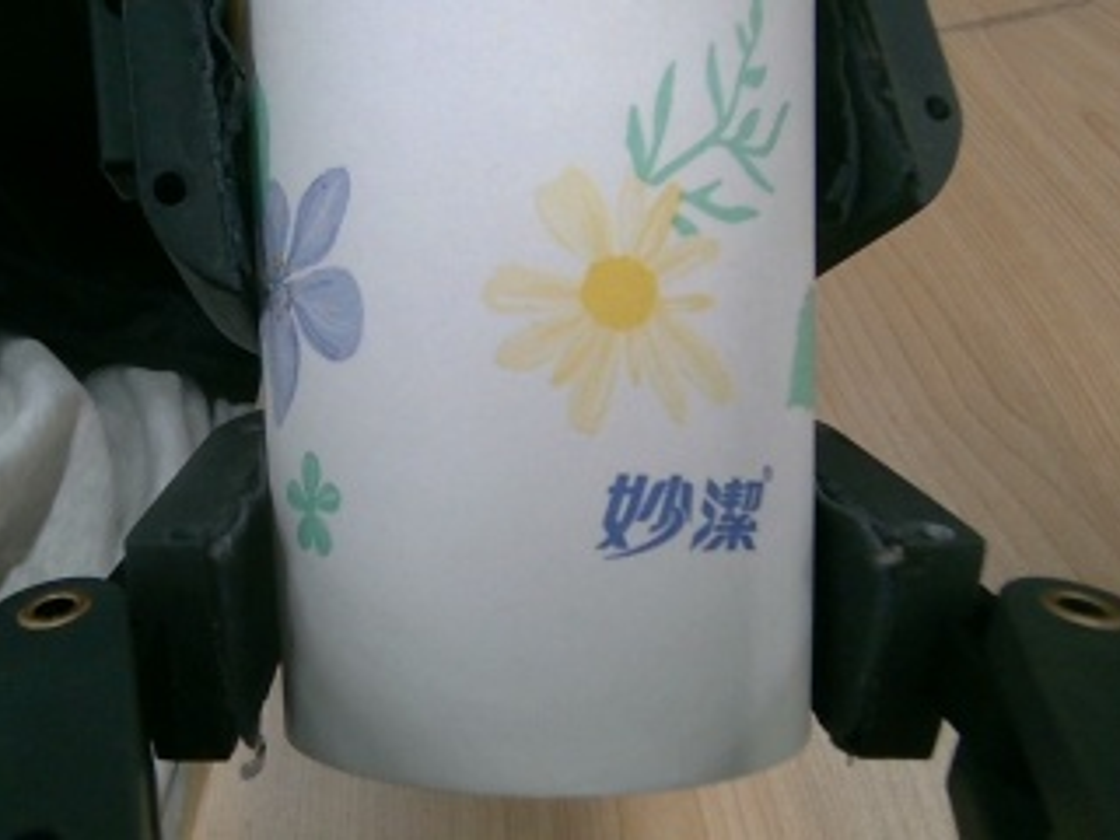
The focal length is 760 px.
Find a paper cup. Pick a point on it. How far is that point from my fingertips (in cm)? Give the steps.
Where the fingertips would meet: at (512, 477), depth ≈ 11.2 cm
Paper cup: at (533, 159), depth ≈ 6.2 cm
Ahead = object depth - fingertip depth = 6.2 - 11.2 = -5.0 cm
Right of the fingertips ≈ -0.2 cm
Down from the fingertips ≈ -3.0 cm
Straight-line distance = sqrt(ahead^2 + right^2 + down^2) = sqrt((-5.0)^2 + (-0.2)^2 + (-3.0)^2) = 5.8 cm
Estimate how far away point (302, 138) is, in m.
0.07
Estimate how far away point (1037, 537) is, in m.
0.20
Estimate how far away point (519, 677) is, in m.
0.07
